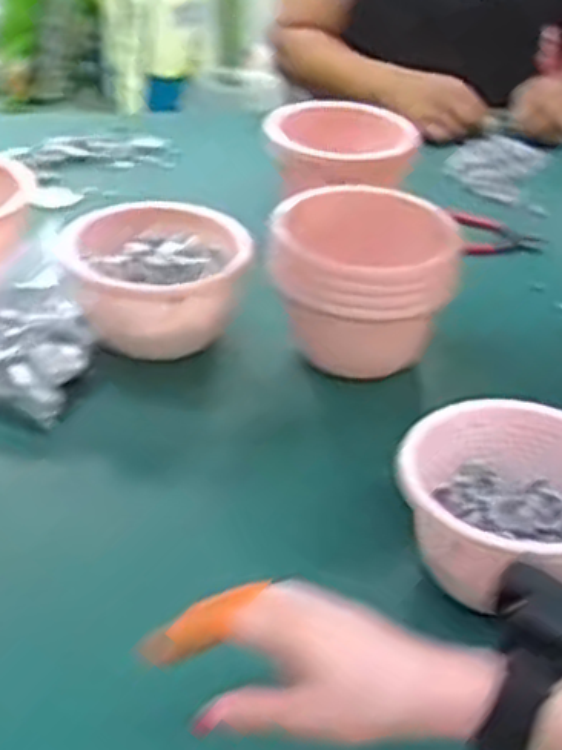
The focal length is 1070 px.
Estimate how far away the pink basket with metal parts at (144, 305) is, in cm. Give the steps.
Opposite edges: (56, 253), (253, 253)
Physical size ≈ 17.2 cm
Apparent size = 253 - 56 = 197 px
Depth = focal length × physical size / apparent size = 1070 × 17.2 / 197 = 93.4 cm
